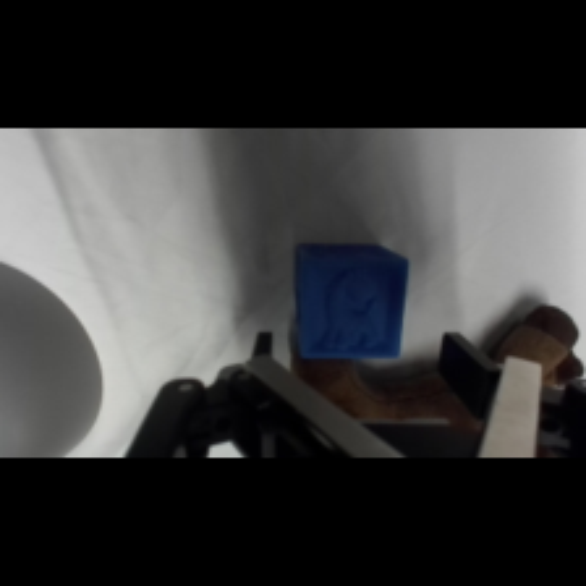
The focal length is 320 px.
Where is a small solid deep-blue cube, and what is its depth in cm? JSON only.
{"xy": [351, 299], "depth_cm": 16.9}
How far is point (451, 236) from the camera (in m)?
0.209
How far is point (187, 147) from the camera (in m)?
0.191
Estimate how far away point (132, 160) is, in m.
0.192
